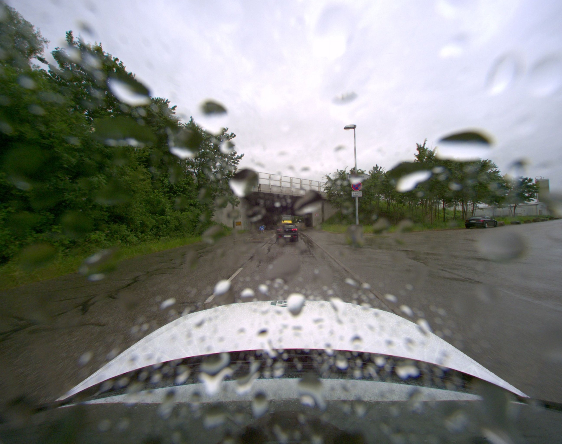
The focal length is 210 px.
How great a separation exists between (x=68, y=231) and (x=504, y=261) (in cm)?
1652

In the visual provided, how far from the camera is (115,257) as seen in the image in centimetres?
895

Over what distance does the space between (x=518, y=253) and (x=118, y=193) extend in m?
17.4

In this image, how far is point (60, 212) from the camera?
8236mm

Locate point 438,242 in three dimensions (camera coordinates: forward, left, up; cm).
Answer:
(1233, -899, -126)

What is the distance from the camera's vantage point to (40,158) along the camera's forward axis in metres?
8.16

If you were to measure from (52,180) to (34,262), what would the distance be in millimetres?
3366

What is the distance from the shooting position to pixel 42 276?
5981 millimetres

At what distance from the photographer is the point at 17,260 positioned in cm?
659

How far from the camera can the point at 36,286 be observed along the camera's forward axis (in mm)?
5672

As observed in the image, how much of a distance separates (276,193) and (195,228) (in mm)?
23516

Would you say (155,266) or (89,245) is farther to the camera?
(89,245)

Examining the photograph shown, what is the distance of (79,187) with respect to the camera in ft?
27.3

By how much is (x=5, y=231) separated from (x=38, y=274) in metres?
1.49

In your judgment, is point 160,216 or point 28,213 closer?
point 28,213

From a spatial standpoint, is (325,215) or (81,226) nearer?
(81,226)

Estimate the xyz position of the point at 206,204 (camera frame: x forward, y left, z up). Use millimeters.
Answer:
(22268, 8298, 1645)

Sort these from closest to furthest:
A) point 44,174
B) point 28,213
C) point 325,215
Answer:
point 28,213, point 44,174, point 325,215

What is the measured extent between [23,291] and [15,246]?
6.99ft

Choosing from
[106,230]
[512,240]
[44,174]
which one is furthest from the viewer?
[512,240]

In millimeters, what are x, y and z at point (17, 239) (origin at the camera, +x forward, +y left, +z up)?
(6484, 8258, -576)

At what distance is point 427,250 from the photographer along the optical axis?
10.1 metres

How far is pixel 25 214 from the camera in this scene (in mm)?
7960
